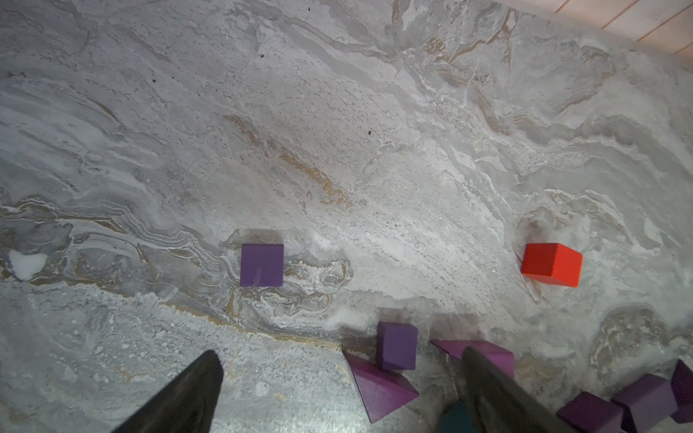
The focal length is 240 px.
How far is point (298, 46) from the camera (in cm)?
21.4
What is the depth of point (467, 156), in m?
0.236
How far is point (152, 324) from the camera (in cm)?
17.2
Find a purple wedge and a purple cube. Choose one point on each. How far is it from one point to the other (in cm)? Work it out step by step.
Purple wedge: at (378, 389), depth: about 16.9 cm
Purple cube: at (261, 265), depth: about 17.7 cm
Gap across the image: about 11.6 cm
Depth gap = 17.7 - 16.9 = 0.8 cm
Straight-line distance = sqrt(gap across the image^2 + depth gap^2) = sqrt(11.6^2 + 0.8^2) = 11.6 cm
